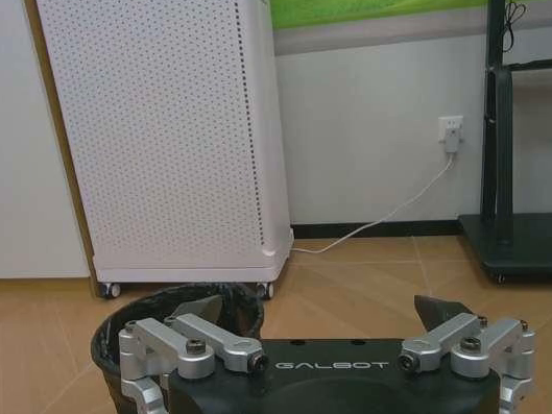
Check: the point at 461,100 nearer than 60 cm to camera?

No

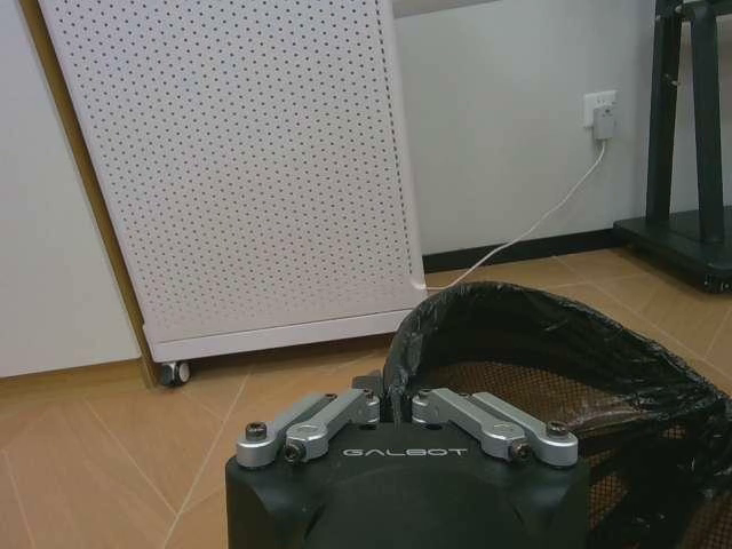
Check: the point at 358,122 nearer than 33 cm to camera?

No

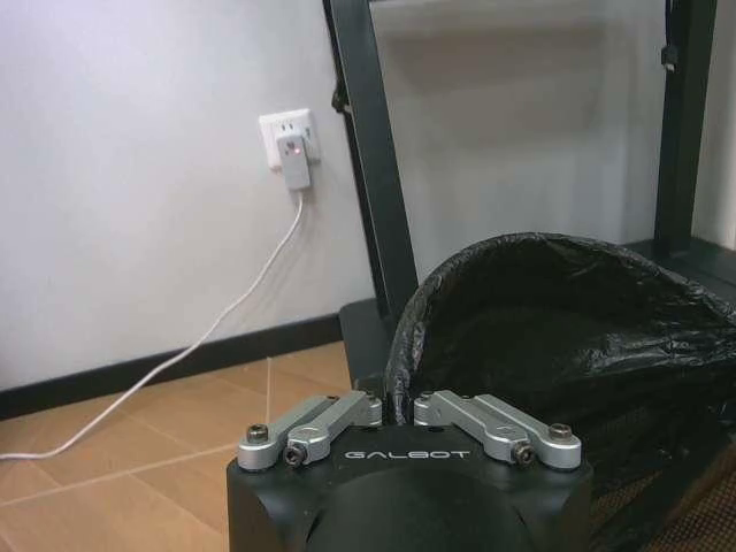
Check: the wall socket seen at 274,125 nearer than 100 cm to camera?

Yes

